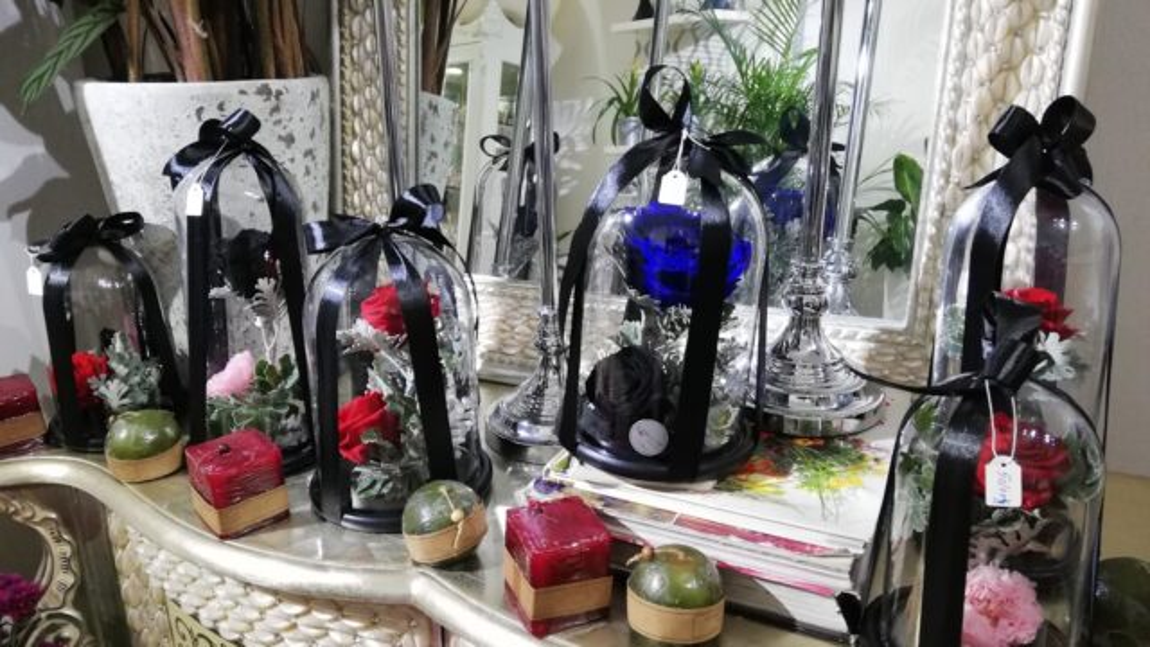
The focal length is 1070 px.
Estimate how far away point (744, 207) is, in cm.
85.0
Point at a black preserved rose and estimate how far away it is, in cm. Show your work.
Position in the image: (624, 394)
Endpoints: (599, 439), (649, 351)
Apparent span = √((649 − 599)² + (439 − 351)²) = 101 px
Physical span ≈ 7.5 cm
Depth = focal length × physical span ÷ apparent span = 1070 × 7.5 ÷ 101 = 79.5 cm
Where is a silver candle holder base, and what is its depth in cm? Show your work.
Position in the image: (814, 371)
Endpoints: (795, 265), (827, 435)
Apparent span = √((827 − 795)² + (435 − 265)²) = 173 px
Physical span ≈ 14.5 cm
Depth = focal length × physical span ÷ apparent span = 1070 × 14.5 ÷ 173 = 89.7 cm
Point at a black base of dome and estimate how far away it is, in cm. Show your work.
Position in the image: (396, 511)
Endpoints: (320, 518), (489, 480)
Apparent span = √((489 − 320)² + (518 − 480)²) = 173 px
Physical span ≈ 12.9 cm
Depth = focal length × physical span ÷ apparent span = 1070 × 12.9 ÷ 173 = 79.8 cm
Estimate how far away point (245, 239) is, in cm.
90.6
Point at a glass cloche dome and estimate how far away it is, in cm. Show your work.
Position in the image: (663, 313)
Endpoints: (649, 478), (685, 87)
Apparent span = √((685 − 649)² + (478 − 87)²) = 393 px
Physical span ≈ 29.0 cm
Depth = focal length × physical span ÷ apparent span = 1070 × 29.0 ÷ 393 = 79.0 cm
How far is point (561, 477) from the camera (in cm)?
77.1
